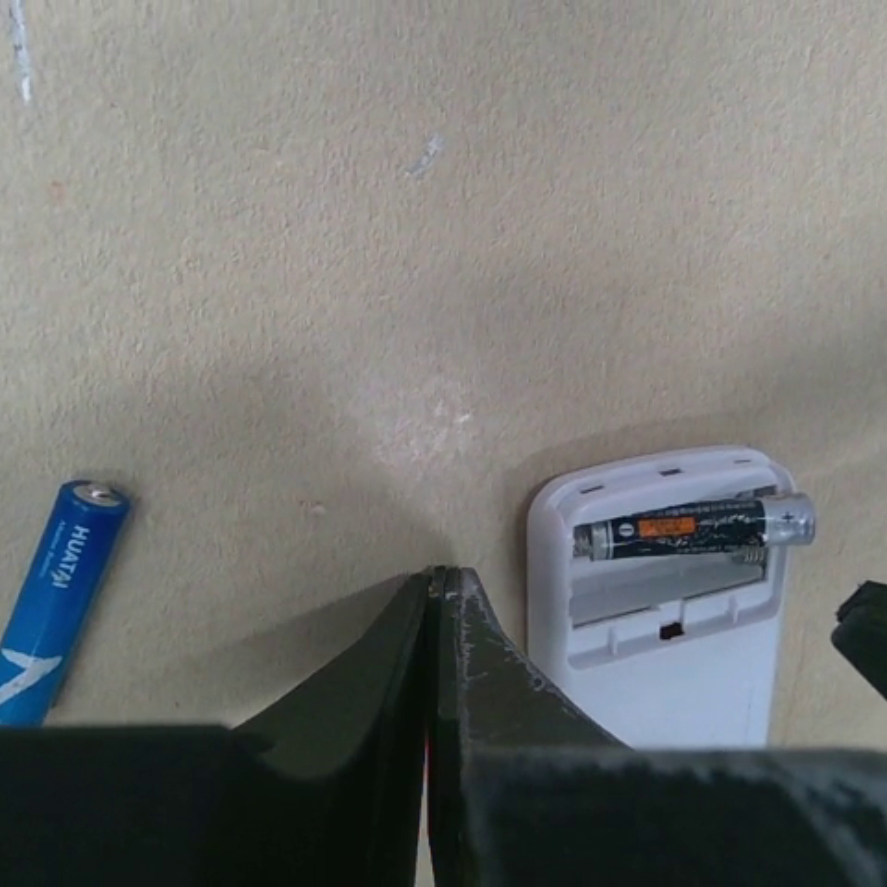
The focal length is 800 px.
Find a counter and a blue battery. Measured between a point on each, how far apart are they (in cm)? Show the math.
Counter: at (244, 222), depth ≈ 11.9 cm
Blue battery: at (50, 601), depth ≈ 11.7 cm
Offset in the image plane ≈ 6.3 cm
Depth offset = 11.9 - 11.7 = 0.2 cm
Straight-line distance = √(offset in the image plane² + depth offset²) = √(6.3² + 0.2²) = 6.3 cm
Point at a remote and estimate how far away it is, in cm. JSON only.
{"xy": [669, 656], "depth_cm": 15.6}
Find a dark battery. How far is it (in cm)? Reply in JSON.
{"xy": [693, 527], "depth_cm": 14.5}
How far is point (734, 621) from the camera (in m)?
0.16
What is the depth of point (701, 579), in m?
0.15
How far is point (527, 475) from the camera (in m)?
0.15
